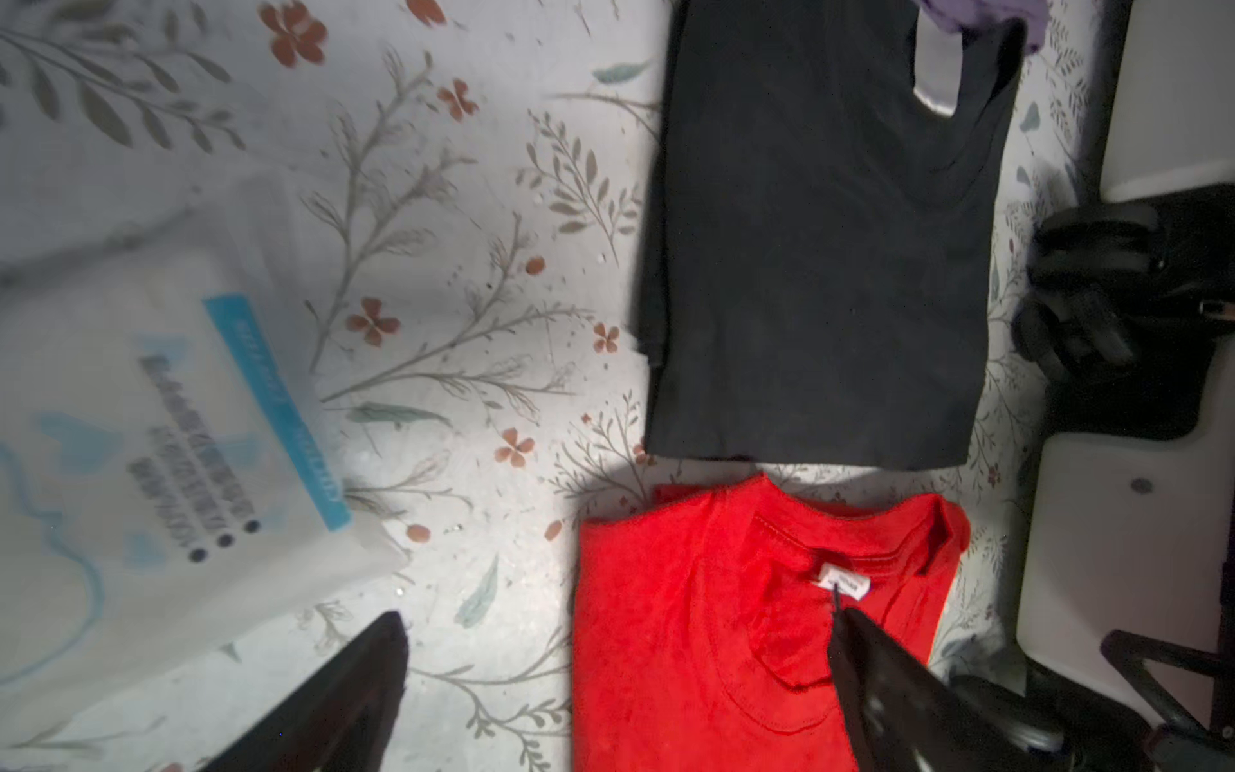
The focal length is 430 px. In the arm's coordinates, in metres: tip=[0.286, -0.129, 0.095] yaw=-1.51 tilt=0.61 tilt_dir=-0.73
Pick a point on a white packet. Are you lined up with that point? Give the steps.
White packet: at (168, 435)
Going straight down, the gripper lands at: (519, 517)
Gap right in the image: about -0.088 m
Gap up in the image: about 0.040 m
Image right, in the arm's axes = (cos(yaw), sin(yaw)) = (cos(-1.51), sin(-1.51)) = (0.061, -0.998)
Image up, in the arm's axes = (-sin(yaw), cos(yaw)) = (0.998, 0.061)
Move = gap right * image right + gap up * image up = -0.088 * (0.061, -0.998) + 0.040 * (0.998, 0.061) = (0.035, 0.090) m
New position = tip + move = (0.286, -0.129) + (0.035, 0.090) = (0.321, -0.039) m
Length of the move = sqrt(0.035^2 + 0.090^2) = 0.097 m
Lined up (within 0.02 m)? 0.097 >= 0.02, so no
